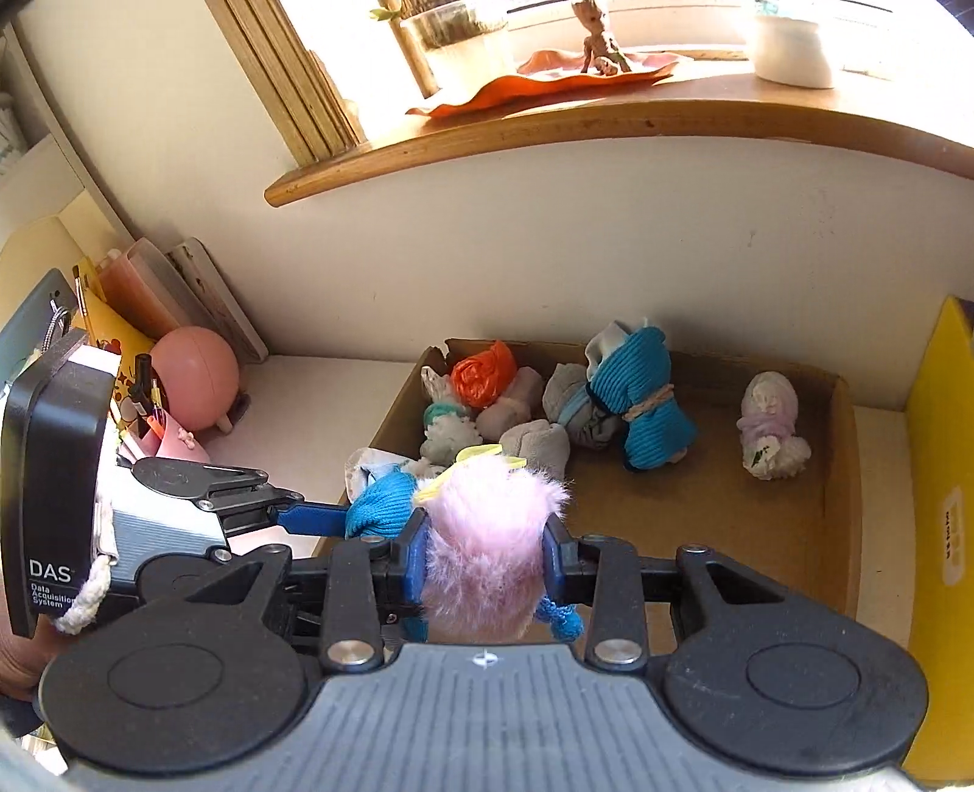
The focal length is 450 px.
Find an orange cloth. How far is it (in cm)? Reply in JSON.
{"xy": [478, 378], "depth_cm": 29.3}
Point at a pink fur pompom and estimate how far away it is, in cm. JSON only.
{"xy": [488, 512], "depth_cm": 12.6}
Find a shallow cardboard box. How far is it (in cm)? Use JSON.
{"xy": [796, 529], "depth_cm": 21.3}
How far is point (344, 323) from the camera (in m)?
0.391
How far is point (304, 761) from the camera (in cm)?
3.7
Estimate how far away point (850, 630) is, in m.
0.051
